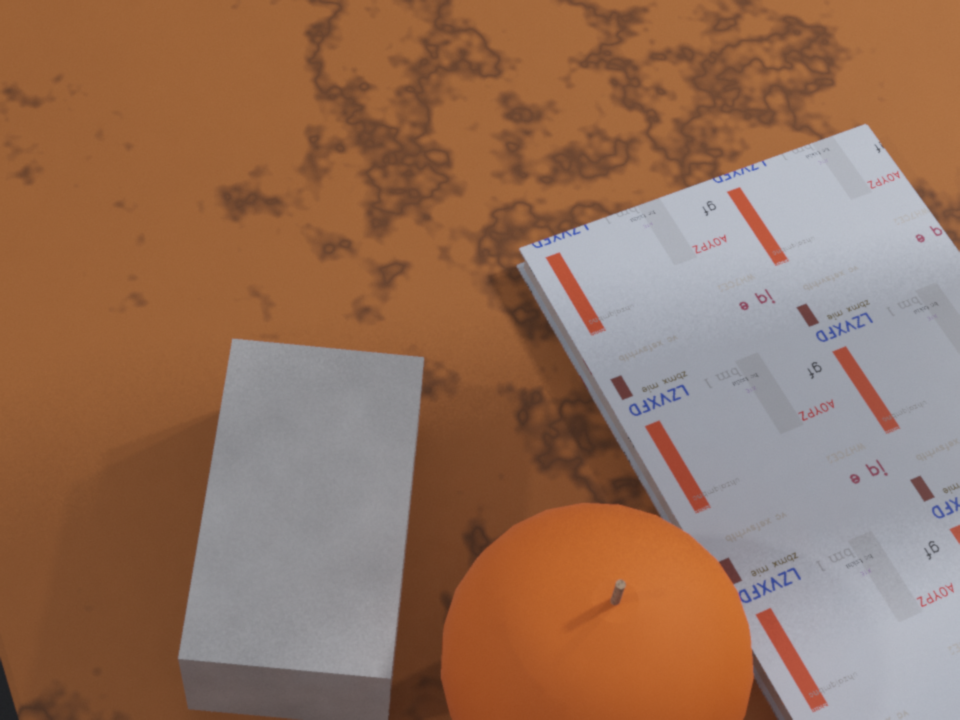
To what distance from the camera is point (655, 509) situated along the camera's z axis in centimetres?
55.1

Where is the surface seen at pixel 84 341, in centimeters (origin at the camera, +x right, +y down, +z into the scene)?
(-12.5, -0.6, 56.8)

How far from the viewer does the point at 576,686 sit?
1.456ft

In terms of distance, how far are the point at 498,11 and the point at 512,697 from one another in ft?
0.960

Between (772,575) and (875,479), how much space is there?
4.8cm

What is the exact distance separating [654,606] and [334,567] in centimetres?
9.3

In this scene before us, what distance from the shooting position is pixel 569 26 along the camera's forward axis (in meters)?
0.651

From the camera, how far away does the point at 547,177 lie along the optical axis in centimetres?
61.5

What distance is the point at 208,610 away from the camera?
484mm

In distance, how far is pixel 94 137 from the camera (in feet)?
2.002

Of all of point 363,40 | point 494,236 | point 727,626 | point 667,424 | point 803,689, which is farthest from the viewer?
point 363,40

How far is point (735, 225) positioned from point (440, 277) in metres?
0.100

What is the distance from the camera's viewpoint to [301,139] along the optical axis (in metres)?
0.616

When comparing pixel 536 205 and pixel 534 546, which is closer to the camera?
pixel 534 546

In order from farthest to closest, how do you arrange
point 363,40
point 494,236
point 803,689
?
point 363,40, point 494,236, point 803,689

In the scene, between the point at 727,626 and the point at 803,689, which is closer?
the point at 727,626

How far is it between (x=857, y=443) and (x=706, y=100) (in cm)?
14.8

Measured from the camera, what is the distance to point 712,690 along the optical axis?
45.3cm

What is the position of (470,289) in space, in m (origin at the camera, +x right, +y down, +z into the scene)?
(-0.003, -0.023, 0.589)

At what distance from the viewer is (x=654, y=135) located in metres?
0.627

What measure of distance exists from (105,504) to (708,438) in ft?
0.605

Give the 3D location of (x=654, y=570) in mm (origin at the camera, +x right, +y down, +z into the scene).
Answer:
(44, 54, 458)
